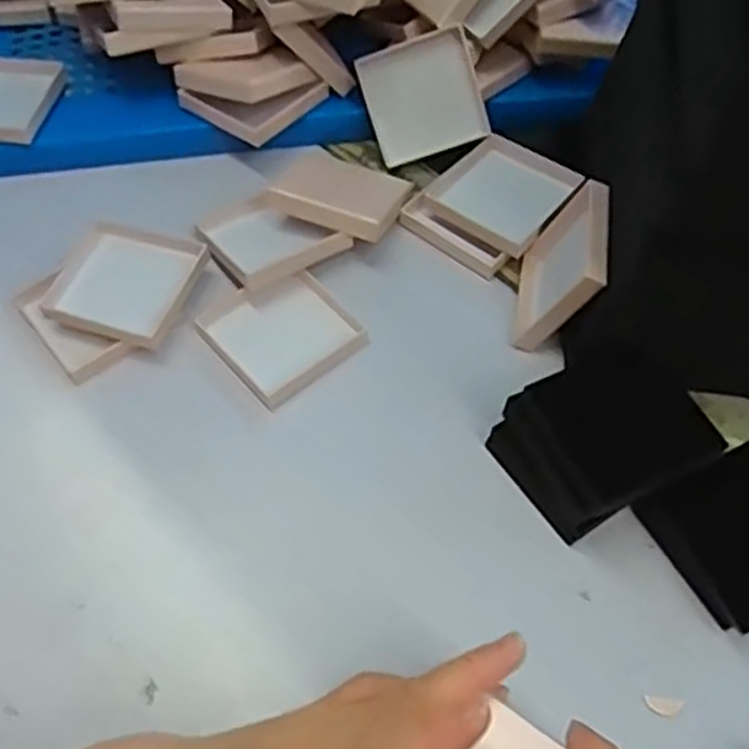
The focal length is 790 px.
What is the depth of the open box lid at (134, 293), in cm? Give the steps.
Edges: (40, 306), (207, 248)
Physical span ~ 10.7 cm
Span in the image = sqrt((207 - 40)**2 + (306 - 248)**2) = 177 px
Distance = focal length * physical span / span in the image = 790 * 10.7 / 177 = 47.8 cm
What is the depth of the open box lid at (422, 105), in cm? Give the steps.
Edges: (405, 40), (442, 152)
Physical span ~ 8.1 cm
Span in the image = sqrt((442 - 405)**2 + (152 - 40)**2) = 118 px
Distance = focal length * physical span / span in the image = 790 * 8.1 / 118 = 54.2 cm
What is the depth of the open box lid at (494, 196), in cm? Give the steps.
Edges: (439, 175), (538, 233)
Physical span ~ 7.5 cm
Span in the image = sqrt((538 - 439)**2 + (233 - 175)**2) = 115 px
Distance = focal length * physical span / span in the image = 790 * 7.5 / 115 = 51.5 cm
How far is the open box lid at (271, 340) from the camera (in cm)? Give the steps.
Edges: (230, 369), (331, 297)
Physical span ~ 7.5 cm
Span in the image = sqrt((331 - 230)**2 + (369 - 297)**2) = 124 px
Distance = focal length * physical span / span in the image = 790 * 7.5 / 124 = 47.8 cm
